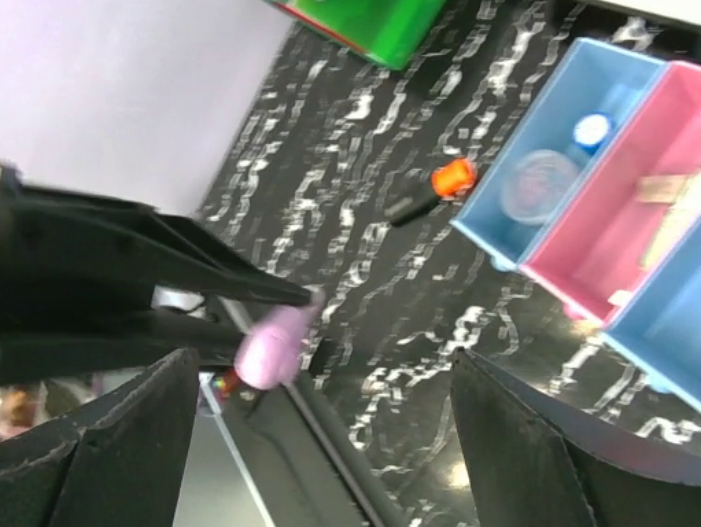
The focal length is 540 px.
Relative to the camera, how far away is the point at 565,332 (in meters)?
0.444

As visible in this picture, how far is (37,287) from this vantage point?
19.3cm

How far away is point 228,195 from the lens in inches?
33.47

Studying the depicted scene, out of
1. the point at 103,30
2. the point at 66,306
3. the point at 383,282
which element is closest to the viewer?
the point at 66,306

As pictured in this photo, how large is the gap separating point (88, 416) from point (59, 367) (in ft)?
0.373

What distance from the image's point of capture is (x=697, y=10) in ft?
1.305

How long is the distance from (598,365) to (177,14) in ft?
2.320

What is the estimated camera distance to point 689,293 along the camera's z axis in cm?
38.4

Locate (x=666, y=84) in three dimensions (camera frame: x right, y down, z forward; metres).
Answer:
(0.209, -0.119, 0.368)

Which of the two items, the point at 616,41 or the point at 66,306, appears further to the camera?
the point at 616,41

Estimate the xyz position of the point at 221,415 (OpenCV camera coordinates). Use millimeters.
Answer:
(-183, 215, 745)

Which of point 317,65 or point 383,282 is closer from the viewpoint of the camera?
point 383,282

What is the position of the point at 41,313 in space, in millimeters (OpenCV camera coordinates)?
(-117, 19, 196)

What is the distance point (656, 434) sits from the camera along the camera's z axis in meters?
0.385

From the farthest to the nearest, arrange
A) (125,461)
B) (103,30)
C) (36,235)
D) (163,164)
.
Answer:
(163,164)
(103,30)
(36,235)
(125,461)

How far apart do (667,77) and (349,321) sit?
0.377 metres

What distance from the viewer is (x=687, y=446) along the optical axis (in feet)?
1.215

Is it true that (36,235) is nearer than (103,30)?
Yes

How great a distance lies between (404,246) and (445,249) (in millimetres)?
53

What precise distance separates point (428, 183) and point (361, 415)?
25.6 cm

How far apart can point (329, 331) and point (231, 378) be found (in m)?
0.195

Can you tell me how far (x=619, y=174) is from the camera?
40.1 cm

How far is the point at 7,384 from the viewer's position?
176 millimetres
